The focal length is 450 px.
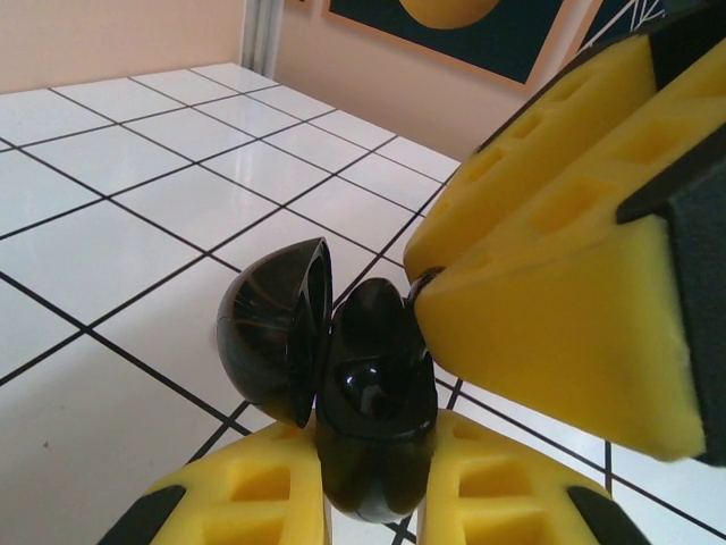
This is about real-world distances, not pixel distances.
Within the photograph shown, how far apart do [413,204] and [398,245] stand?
8.9cm

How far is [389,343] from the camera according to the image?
0.082 m

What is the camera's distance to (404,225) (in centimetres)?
43.8

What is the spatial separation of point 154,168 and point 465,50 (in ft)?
1.455

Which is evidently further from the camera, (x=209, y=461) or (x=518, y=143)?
(x=518, y=143)

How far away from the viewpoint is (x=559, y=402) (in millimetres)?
63

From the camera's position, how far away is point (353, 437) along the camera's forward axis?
66 mm

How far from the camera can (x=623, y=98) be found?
83 millimetres

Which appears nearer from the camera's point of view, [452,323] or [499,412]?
[452,323]

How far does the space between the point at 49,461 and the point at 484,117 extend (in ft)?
2.038

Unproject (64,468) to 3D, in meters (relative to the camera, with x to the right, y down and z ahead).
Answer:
(-0.129, 0.084, 0.193)

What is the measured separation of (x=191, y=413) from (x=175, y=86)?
1.557 ft

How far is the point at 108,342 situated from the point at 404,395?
0.230 m

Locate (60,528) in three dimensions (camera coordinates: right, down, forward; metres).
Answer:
(-0.119, 0.101, 0.176)

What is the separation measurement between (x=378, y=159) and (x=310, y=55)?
0.280 meters

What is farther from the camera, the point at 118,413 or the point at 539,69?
the point at 539,69

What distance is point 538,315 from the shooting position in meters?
0.058

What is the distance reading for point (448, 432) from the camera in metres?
0.077

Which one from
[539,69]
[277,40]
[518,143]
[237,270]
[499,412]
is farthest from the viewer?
[277,40]

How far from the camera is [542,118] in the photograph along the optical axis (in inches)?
3.65

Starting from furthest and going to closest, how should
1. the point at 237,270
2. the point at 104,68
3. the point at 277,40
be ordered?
1. the point at 277,40
2. the point at 104,68
3. the point at 237,270

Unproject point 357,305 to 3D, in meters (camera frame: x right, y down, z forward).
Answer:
(-0.001, 0.006, 0.087)

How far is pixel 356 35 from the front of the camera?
66.4 cm
